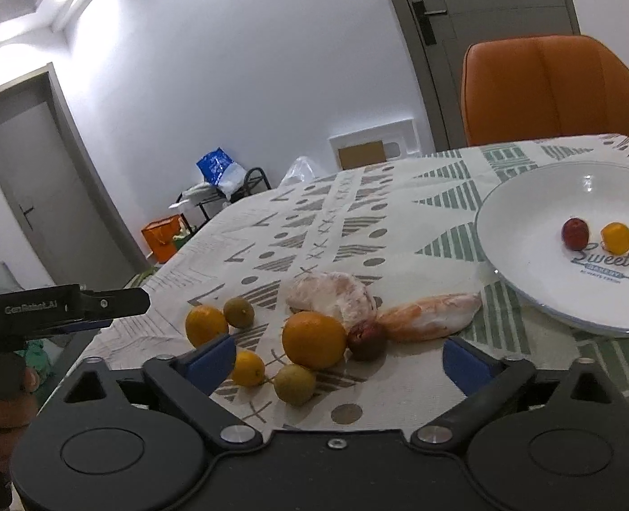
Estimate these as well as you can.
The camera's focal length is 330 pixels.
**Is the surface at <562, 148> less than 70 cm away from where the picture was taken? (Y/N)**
Y

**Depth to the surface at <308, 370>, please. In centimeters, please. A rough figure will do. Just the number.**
20

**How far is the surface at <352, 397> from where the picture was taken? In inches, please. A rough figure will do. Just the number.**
7

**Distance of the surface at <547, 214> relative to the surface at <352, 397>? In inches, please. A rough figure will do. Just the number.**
8

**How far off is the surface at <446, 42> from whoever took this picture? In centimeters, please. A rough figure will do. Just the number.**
123

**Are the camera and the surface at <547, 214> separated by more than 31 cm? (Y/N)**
N

